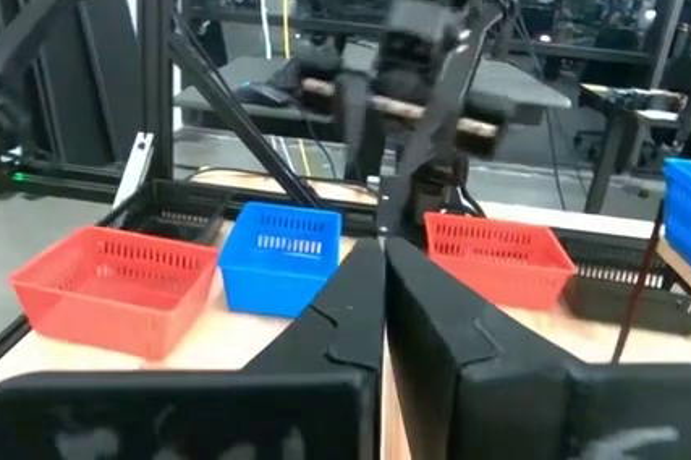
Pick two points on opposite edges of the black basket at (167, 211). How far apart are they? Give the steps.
Physical size ≈ 12.3 cm
Edges: (124, 202), (224, 218)
Apparent size = √((224 - 124)² + (218 - 202)²) = 101 px
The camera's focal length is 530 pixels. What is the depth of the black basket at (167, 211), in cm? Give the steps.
Distance = focal length × physical size / apparent size = 530 × 12.3 / 101 = 64.5 cm
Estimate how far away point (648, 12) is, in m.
3.767
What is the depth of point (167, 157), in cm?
73.0
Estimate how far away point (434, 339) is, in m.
0.069
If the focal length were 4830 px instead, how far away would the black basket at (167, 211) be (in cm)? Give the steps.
Distance = focal length × physical size / apparent size = 4830 × 12.3 / 101 = 588.2 cm
